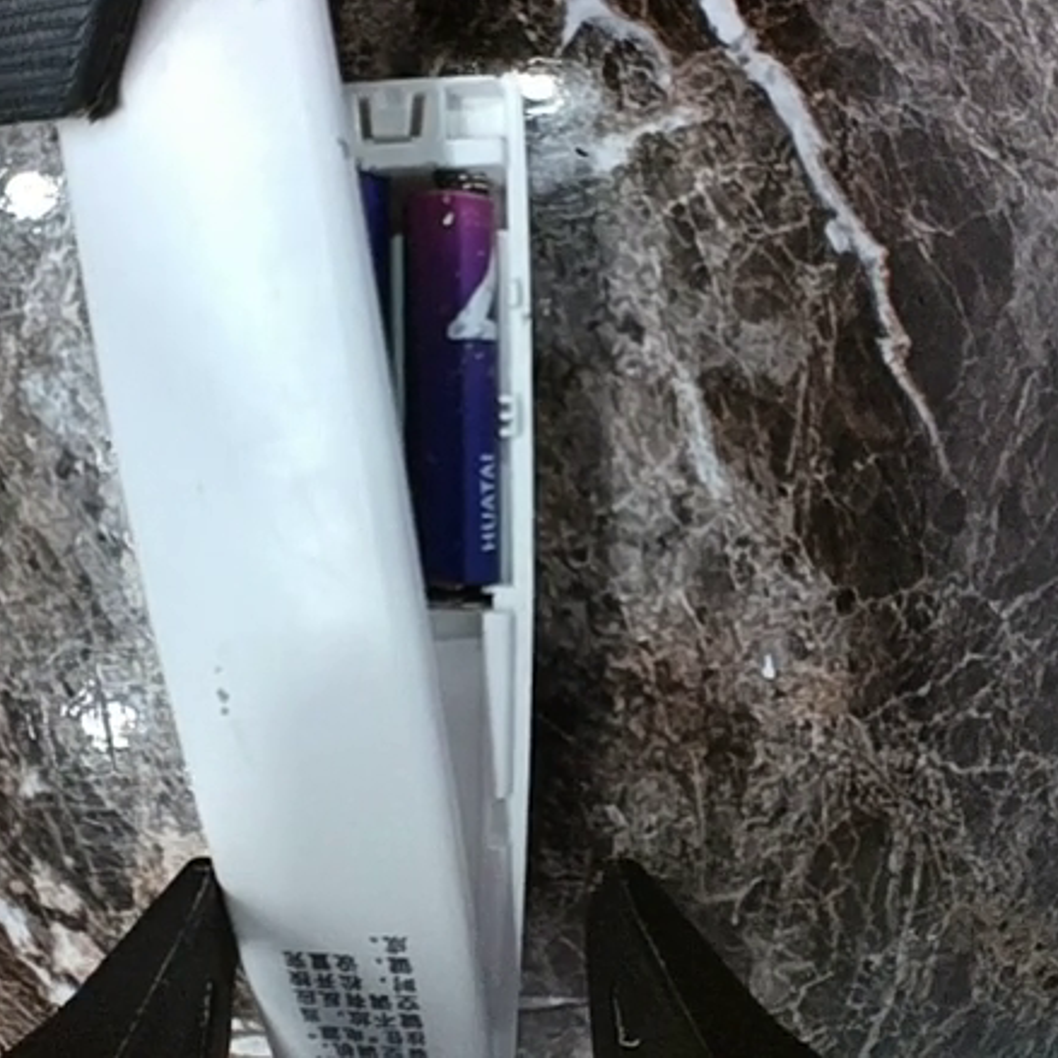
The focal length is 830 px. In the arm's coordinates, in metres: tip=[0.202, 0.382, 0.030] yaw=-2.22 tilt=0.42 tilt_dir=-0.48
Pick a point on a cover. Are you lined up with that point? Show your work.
Cover: at (268, 504)
Spot straight below the gripper: (416, 901)
Error right in the picture ~ -0.011 m
Error up in the picture ~ 0.051 m
Picture right, in the arm's axes = (cos(yaw), sin(yaw)) = (cos(-2.22), sin(-2.22)) = (-0.605, -0.797)
Picture up, in the arm's axes = (-sin(yaw), cos(yaw)) = (0.797, -0.605)
Move = error right * picture right + error up * picture up = -0.011 * (-0.605, -0.797) + 0.051 * (0.797, -0.605) = (0.047, -0.022) m
New position = tip + move = (0.202, 0.382) + (0.047, -0.022) = (0.249, 0.360) m
Length of the move = sqrt(0.047**2 + (-0.022)**2) = 0.052 m
Lined up (within 0.02 m)? 0.052 >= 0.02, so no
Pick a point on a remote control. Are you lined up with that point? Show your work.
Remote control: at (507, 625)
Spot straight below the gripper: (416, 901)
Error right in the picture ~ 0.010 m
Error up in the picture ~ 0.038 m
Picture right, in the arm's axes = (cos(yaw), sin(yaw)) = (cos(-2.22), sin(-2.22)) = (-0.605, -0.797)
Picture up, in the arm's axes = (-sin(yaw), cos(yaw)) = (0.797, -0.605)
Move = error right * picture right + error up * picture up = 0.010 * (-0.605, -0.797) + 0.038 * (0.797, -0.605) = (0.024, -0.031) m
New position = tip + move = (0.202, 0.382) + (0.024, -0.031) = (0.226, 0.351) m
Length of the move = sqrt(0.024**2 + (-0.031)**2) = 0.039 m
Lined up (within 0.02 m)? 0.039 >= 0.02, so no
